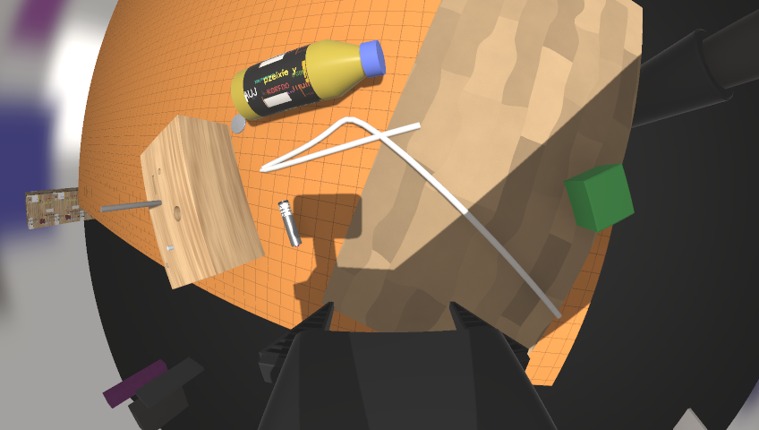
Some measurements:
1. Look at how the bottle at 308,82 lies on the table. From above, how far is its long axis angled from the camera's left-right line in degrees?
6 degrees
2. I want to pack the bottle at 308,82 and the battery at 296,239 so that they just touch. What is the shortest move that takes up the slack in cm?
8cm
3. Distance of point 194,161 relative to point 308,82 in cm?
13cm
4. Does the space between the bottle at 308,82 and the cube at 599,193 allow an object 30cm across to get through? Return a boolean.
false
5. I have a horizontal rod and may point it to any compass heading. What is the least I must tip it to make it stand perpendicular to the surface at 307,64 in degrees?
80 degrees
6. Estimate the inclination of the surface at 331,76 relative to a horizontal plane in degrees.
50 degrees
